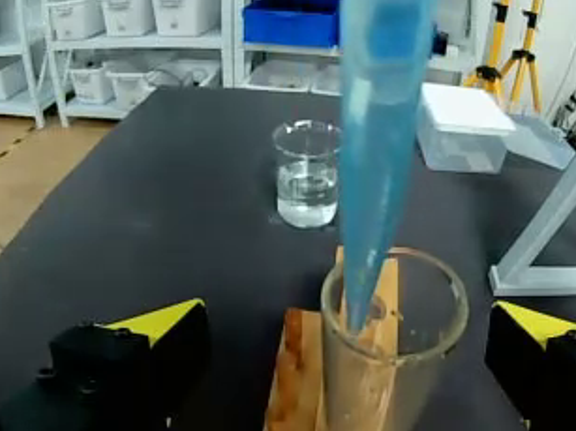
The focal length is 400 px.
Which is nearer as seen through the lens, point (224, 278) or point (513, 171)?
point (224, 278)

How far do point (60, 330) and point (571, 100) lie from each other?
264.0 cm

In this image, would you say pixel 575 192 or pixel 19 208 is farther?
pixel 19 208

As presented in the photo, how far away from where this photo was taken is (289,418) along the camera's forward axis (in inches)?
8.52

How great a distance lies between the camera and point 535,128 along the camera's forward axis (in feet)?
1.615

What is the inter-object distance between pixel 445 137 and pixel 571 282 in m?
0.218

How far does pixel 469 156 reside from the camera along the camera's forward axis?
43.3 centimetres

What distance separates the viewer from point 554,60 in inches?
73.16

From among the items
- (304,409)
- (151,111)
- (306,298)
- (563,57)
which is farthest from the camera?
(563,57)

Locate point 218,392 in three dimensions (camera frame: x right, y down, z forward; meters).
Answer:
(-0.050, 0.120, 0.248)

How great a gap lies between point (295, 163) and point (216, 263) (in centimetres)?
11.0

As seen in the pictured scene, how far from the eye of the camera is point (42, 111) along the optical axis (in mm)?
2325

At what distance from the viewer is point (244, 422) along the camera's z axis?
0.231m

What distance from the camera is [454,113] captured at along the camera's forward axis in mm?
433

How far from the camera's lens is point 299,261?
344 mm

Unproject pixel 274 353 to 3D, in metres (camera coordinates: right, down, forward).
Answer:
(-0.012, 0.099, 0.274)

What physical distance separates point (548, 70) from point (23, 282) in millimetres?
2593

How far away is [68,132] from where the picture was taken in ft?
7.021

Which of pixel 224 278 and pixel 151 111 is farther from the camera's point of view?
pixel 151 111

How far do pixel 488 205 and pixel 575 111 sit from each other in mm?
2334

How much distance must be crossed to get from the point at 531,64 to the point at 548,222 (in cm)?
177.9

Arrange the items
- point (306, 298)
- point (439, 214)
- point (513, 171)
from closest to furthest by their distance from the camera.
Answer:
point (306, 298)
point (439, 214)
point (513, 171)

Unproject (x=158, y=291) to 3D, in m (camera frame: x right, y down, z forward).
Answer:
(-0.109, 0.064, 0.314)
